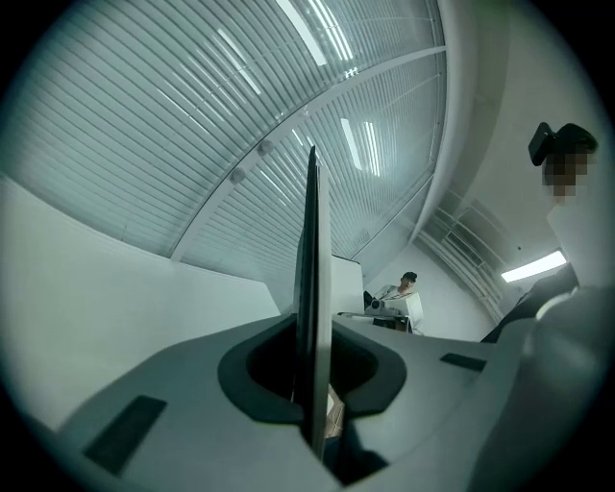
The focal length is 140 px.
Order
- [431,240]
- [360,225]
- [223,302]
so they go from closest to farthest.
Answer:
[223,302], [360,225], [431,240]

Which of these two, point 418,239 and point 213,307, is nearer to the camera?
point 213,307

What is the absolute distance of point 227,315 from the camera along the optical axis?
0.400 meters

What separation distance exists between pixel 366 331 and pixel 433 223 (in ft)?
13.525

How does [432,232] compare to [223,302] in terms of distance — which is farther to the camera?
[432,232]

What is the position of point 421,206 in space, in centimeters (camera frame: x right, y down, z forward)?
(164.8, -58.3, 176.2)

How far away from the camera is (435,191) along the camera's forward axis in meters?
1.713

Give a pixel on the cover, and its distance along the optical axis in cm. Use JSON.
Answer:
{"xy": [312, 269], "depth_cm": 8.9}

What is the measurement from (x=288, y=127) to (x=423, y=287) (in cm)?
390.2

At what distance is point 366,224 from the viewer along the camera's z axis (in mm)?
1113

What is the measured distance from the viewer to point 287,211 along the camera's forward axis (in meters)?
0.567

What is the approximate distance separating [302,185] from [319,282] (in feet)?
1.641

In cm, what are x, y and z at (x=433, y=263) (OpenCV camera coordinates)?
(310.4, 44.0, 291.6)

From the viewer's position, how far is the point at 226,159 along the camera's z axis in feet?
1.027

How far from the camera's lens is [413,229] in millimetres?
2437

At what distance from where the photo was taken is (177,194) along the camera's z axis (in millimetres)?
287

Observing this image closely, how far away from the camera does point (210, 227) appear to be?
0.413 meters

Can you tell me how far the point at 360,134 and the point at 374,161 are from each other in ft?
0.685
